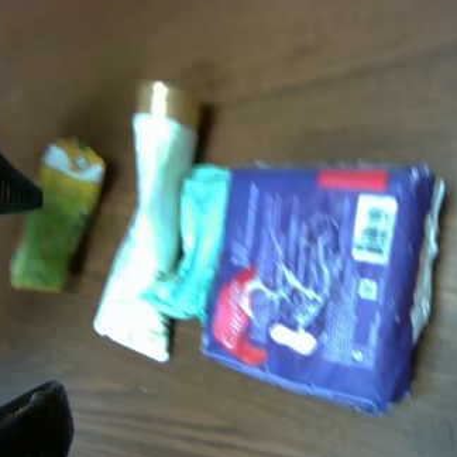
Query: With the wrist camera held in place, toward which side should the purple pack at (320, 298) be moved to centre it horizontally in the image?
Result: left
Query: To get the purple pack at (320, 298) over to the white tube at (130, 322), would it have to go right or left in the image?
Result: left
Query: Hey, can you tell me whether the white tube at (130, 322) is closer to the camera or farther from it than the purple pack at (320, 298)?
Result: farther
Query: If the gripper fingers can only open to 5 cm, is the purple pack at (320, 298) narrow enough to fit between them?
Result: no
